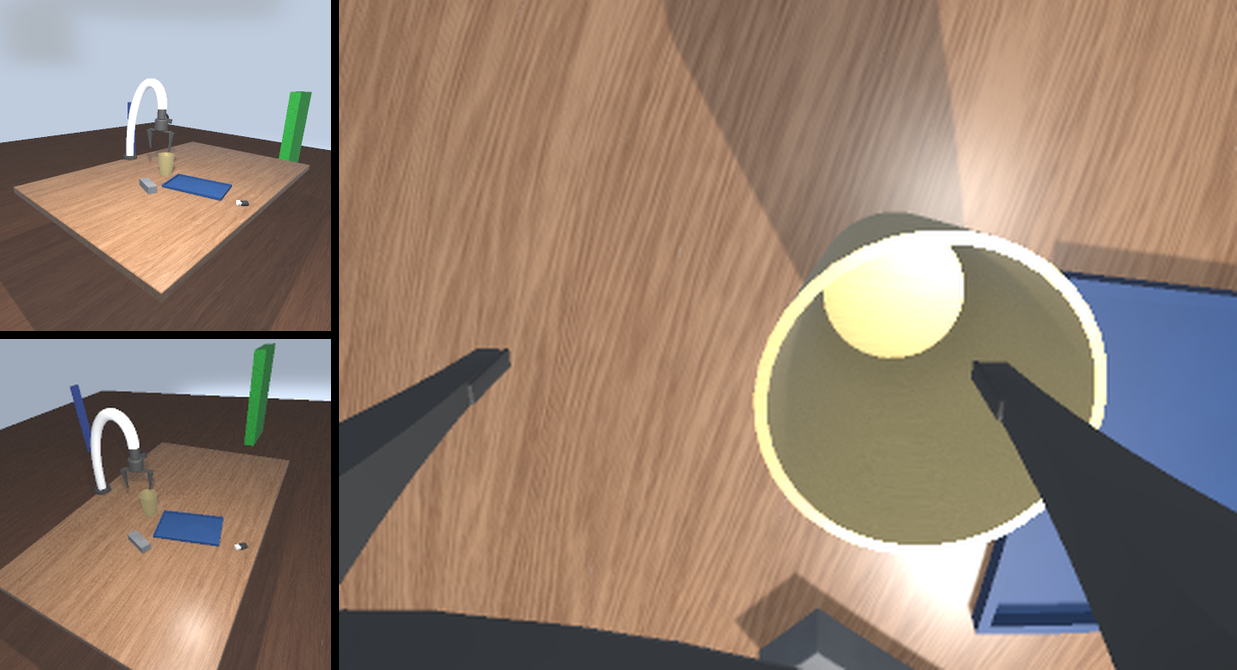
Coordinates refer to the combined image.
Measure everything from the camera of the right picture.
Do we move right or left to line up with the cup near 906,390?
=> right
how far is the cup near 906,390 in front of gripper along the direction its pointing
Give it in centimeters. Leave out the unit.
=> 9.0
